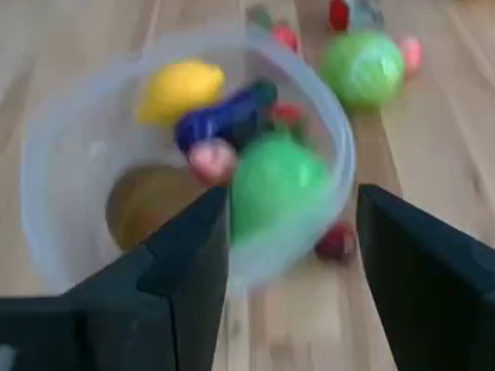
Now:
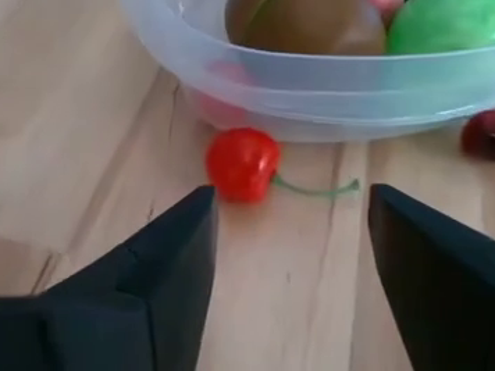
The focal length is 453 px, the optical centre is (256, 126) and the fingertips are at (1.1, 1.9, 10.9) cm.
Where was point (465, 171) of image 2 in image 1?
[321, 280]
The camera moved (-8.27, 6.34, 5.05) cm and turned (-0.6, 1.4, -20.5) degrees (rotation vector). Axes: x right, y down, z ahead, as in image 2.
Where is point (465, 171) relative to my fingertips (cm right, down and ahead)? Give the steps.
Match in image 1: (321, 280)
Lens distortion: small
Corrected for the turn = (321, 280) rotated by (0.6, -1.4, 20.5) degrees = (253, 286)
Parallax in x = 253 - 465 = -212 px
Pixels from centre = 253 - 256 = -3 px
Depth = (focal length * move right - pixels from centre * move ahead) / parallax = (453 * (-8.27) - (-3) * 5.05) / (-212) = (-3746.31 - (-15.15)) / (-212) = -3731.16 / (-212) = 17.6 cm
Right of the camera = (x - centre x) * depth / focal length = (465 - 256) * 17.6 / 453 = 8.1 cm
Down from the camera = (y - centre y) * depth / focal length = (171 - 126) * 17.6 / 453 = 1.7 cm
From the fingertips = (right, down, depth) - fingertips = (8.1, 1.7, 17.6) - (1.1, 1.9, 10.9) = (7.0, -0.2, 6.7) cm
Would the fingertips close on that exact spot? no
